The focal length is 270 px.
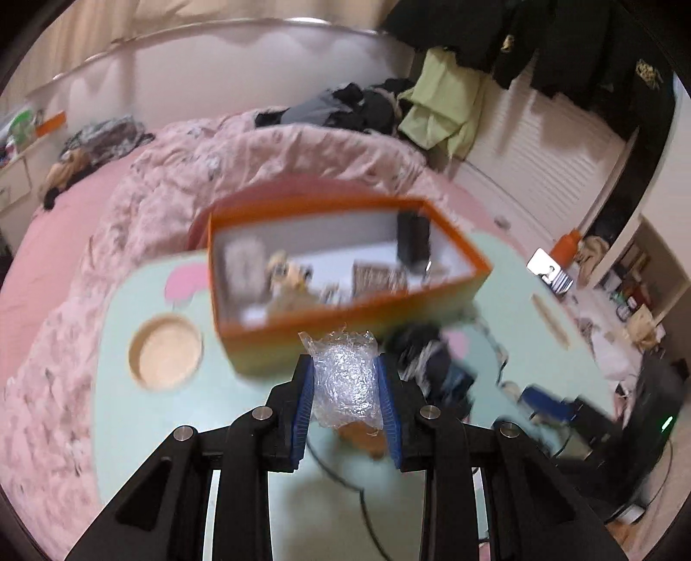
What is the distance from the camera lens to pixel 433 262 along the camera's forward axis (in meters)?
0.297

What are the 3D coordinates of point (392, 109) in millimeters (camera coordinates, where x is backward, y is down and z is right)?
(-921, -804, 198)

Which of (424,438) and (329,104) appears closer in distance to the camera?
(424,438)

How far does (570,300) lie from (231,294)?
0.862 m

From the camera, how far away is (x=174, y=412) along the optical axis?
0.163 m

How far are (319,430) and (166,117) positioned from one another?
1.269 meters

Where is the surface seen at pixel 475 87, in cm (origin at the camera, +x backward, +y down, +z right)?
(-65.2, -75.8, 46.5)

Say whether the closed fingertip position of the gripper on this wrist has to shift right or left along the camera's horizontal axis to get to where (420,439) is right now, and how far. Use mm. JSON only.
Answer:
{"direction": "right", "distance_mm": 22}

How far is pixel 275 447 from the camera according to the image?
67 millimetres

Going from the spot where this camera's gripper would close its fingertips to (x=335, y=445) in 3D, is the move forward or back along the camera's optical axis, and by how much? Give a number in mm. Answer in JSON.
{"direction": "forward", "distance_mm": 47}

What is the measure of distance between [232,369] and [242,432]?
139 millimetres

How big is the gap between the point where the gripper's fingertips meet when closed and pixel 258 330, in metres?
0.062

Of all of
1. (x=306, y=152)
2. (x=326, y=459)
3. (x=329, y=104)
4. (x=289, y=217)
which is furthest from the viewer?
(x=329, y=104)

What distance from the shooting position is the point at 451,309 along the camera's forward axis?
0.264 m

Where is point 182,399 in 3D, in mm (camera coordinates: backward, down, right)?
(-172, 79, -127)

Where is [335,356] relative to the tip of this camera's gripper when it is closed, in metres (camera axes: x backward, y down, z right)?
(-0.006, -0.005, -0.005)

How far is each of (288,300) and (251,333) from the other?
0.207 ft

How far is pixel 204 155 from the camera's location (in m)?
0.513

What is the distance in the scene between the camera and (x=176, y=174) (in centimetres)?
47.6

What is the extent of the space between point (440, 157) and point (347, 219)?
900 millimetres

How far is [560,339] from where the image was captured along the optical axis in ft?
0.930

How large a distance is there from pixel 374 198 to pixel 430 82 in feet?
2.868

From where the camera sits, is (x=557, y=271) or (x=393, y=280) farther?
(x=557, y=271)

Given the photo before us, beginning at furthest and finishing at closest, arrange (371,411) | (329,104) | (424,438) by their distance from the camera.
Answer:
(329,104) → (371,411) → (424,438)

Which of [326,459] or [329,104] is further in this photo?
[329,104]

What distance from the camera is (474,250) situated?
9.70 inches

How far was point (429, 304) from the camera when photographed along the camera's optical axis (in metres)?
0.229
